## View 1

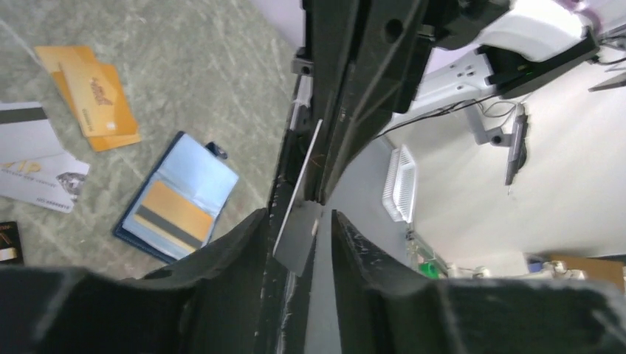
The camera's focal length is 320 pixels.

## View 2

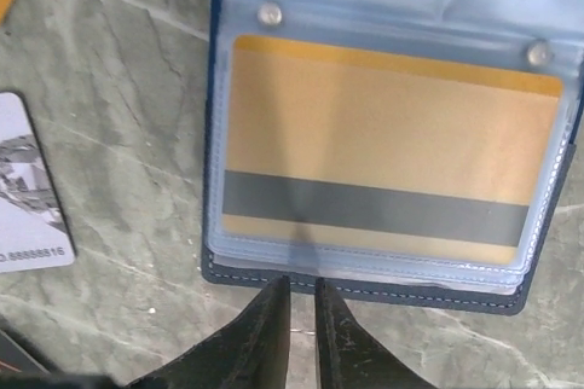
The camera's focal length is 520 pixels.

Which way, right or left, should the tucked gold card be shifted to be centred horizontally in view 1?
right
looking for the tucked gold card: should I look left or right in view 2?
right
